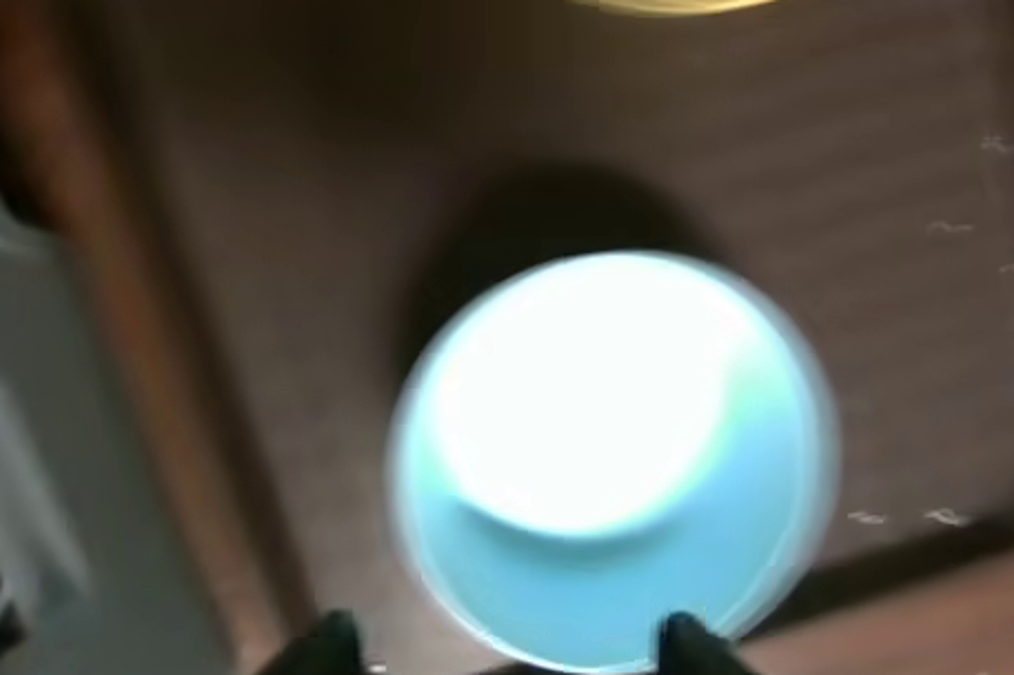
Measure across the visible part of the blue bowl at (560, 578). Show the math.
True size ≈ 15.0 cm
Edge pixels: (402, 540), (824, 381)
Size in pixels = sqrt((824 - 402)^2 + (540 - 381)^2) = 451 px
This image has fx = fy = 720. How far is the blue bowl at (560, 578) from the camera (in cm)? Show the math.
Depth = focal length * true size / size in pixels = 720 * 15.0 / 451 = 23.9 cm
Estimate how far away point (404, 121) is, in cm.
21.6
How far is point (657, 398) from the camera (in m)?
0.24
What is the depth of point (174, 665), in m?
0.20
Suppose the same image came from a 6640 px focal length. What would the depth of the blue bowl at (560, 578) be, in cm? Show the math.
Depth = focal length * true size / size in pixels = 6640 * 15.0 / 451 = 220.8 cm
